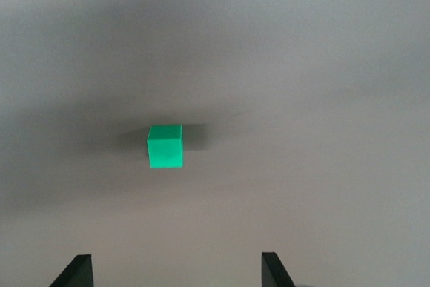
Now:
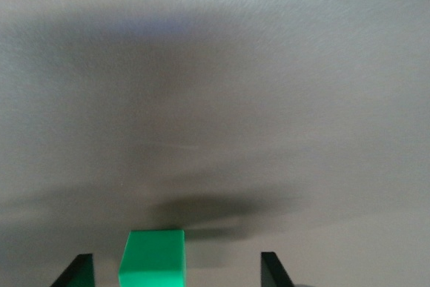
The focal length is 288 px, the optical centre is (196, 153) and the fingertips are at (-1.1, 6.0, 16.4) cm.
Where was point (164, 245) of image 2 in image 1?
[170, 130]
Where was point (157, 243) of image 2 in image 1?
[167, 129]
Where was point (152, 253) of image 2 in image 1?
[164, 133]
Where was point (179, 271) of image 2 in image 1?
[179, 138]
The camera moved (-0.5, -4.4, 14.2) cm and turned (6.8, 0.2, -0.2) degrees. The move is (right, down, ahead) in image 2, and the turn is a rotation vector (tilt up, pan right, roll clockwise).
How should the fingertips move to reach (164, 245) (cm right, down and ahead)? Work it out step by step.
Match in image 1: (170, 130)
Lens distortion: small
Without the rotation = (170, 130) rotated by (-6.8, -0.2, 0.2) degrees = (169, 164)
Disparity in y = 164 − 245 = -81 px
Pixels from centre = 164 − 153 = 11 px
Depth = (focal length × move down − pixels from centre × move ahead) ÷ disparity = (288 × (-4.4) − 11 × 14.2) ÷ (-81) = (-1267.2 − 156.2) ÷ (-81) = -1423.4 ÷ (-81) = 17.6 cm
Right of the camera = (x − centre x) × depth ÷ focal length = (164 − 196) × 17.6 ÷ 288 = -2.0 cm
Down from the camera = (y − centre y) × depth ÷ focal length = (245 − 153) × 17.6 ÷ 288 = 5.6 cm
Offset = (right, down, depth) − fingertips = (-2.0, 5.6, 17.6) − (-1.1, 6.0, 16.4) = (-0.9, -0.4, 1.2) cm
If I closed now, would that point be between the fingertips? maybe
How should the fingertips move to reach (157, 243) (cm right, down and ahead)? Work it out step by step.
Match in image 1: (167, 129)
Lens distortion: small
Without the rotation = (167, 129) rotated by (-6.8, -0.2, 0.2) degrees = (166, 163)
Disparity in y = 163 − 243 = -80 px
Pixels from centre = 163 − 153 = 10 px
Depth = (focal length × move down − pixels from centre × move ahead) ÷ disparity = (288 × (-4.4) − 10 × 14.2) ÷ (-80) = (-1267.2 − 142) ÷ (-80) = -1409.2 ÷ (-80) = 17.6 cm
Right of the camera = (x − centre x) × depth ÷ focal length = (157 − 196) × 17.6 ÷ 288 = -2.4 cm
Down from the camera = (y − centre y) × depth ÷ focal length = (243 − 153) × 17.6 ÷ 288 = 5.5 cm
Offset = (right, down, depth) − fingertips = (-2.4, 5.5, 17.6) − (-1.1, 6.0, 16.4) = (-1.3, -0.5, 1.2) cm
If I closed now, would that point be between the fingertips? maybe
